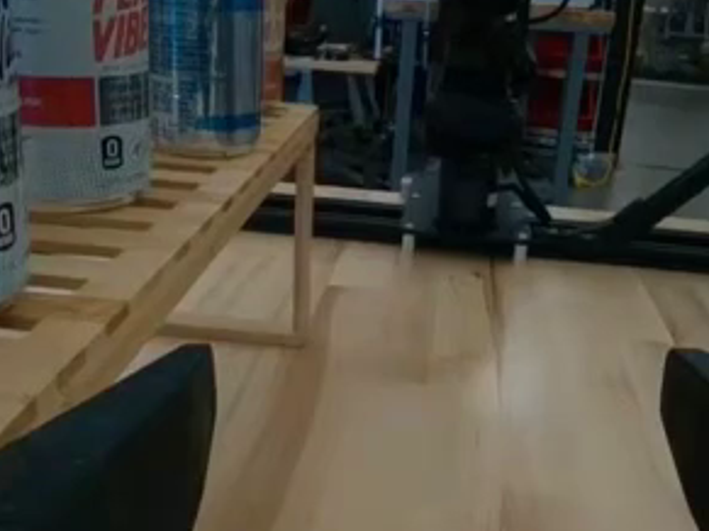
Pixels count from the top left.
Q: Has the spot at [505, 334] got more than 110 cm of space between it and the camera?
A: nope
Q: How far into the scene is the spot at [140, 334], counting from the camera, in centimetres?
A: 22.5 cm from the camera.
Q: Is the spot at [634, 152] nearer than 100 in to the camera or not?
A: nope
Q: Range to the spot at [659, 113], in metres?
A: 5.470 m from the camera.
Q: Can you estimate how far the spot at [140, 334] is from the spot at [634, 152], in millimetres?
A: Straight line: 4953 mm.
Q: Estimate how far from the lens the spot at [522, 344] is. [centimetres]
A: The spot at [522, 344] sits about 58.0 cm away.
